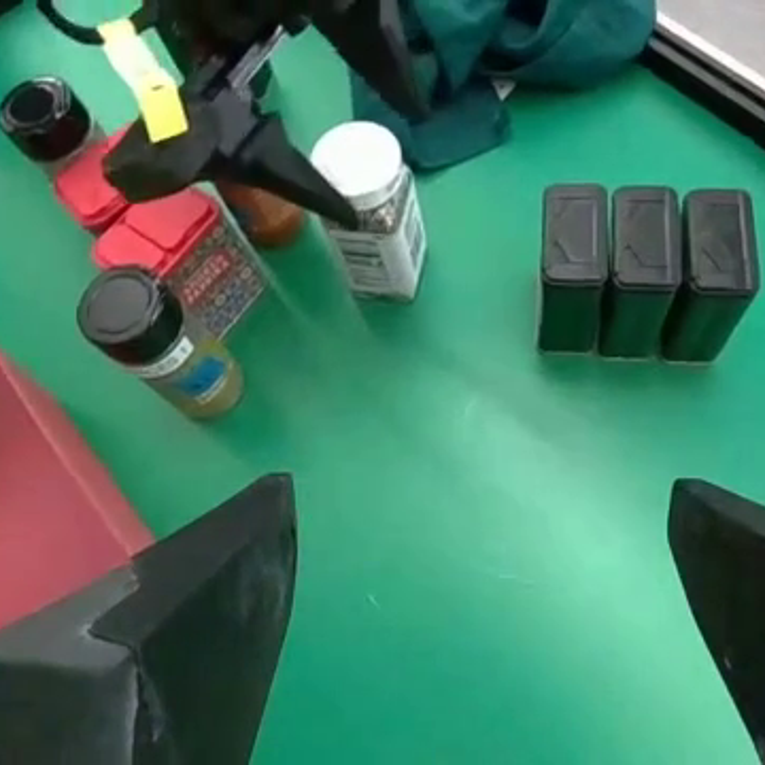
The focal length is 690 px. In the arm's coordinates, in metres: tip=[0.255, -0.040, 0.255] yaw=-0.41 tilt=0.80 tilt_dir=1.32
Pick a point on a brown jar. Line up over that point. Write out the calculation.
Brown jar: at (270, 219)
Where the gripper would land: (527, 639)
Offset right in the picture: about -0.143 m
Offset up in the picture: about 0.241 m
Picture right, in the arm's axes = (cos(yaw), sin(yaw)) = (cos(-0.41), sin(-0.41)) = (0.917, -0.399)
Picture up, in the arm's axes = (-sin(yaw), cos(yaw)) = (0.399, 0.917)
Move = offset right * picture right + offset up * picture up = -0.143 * (0.917, -0.399) + 0.241 * (0.399, 0.917) = (-0.035, 0.278) m
New position = tip + move = (0.255, -0.040) + (-0.035, 0.278) = (0.220, 0.238) m
Distance to move = sqrt((-0.035)^2 + 0.278^2) = 0.280 m
Already lined up (within 0.02 m)? 0.280 >= 0.02, so no
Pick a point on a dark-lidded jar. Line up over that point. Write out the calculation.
Dark-lidded jar: at (139, 326)
Where the gripper would land: (527, 639)
Offset right in the picture: about -0.167 m
Offset up in the picture: about 0.127 m
Picture right, in the arm's axes = (cos(yaw), sin(yaw)) = (cos(-0.41), sin(-0.41)) = (0.917, -0.399)
Picture up, in the arm's axes = (-sin(yaw), cos(yaw)) = (0.399, 0.917)
Move = offset right * picture right + offset up * picture up = -0.167 * (0.917, -0.399) + 0.127 * (0.399, 0.917) = (-0.102, 0.183) m
New position = tip + move = (0.255, -0.040) + (-0.102, 0.183) = (0.153, 0.143) m
Distance to move = sqrt((-0.102)^2 + 0.183^2) = 0.210 m
Already lined up (within 0.02 m)? 0.210 >= 0.02, so no
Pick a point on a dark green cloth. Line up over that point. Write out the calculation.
Dark green cloth: at (553, 43)
Where the gripper would land: (527, 639)
Offset right in the picture: about 0.037 m
Offset up in the picture: about 0.346 m
Picture right, in the arm's axes = (cos(yaw), sin(yaw)) = (cos(-0.41), sin(-0.41)) = (0.917, -0.399)
Picture up, in the arm's axes = (-sin(yaw), cos(yaw)) = (0.399, 0.917)
Move = offset right * picture right + offset up * picture up = 0.037 * (0.917, -0.399) + 0.346 * (0.399, 0.917) = (0.172, 0.303) m
New position = tip + move = (0.255, -0.040) + (0.172, 0.303) = (0.427, 0.263) m
Distance to move = sqrt(0.172^2 + 0.303^2) = 0.348 m
Already lined up (within 0.02 m)? 0.348 >= 0.02, so no
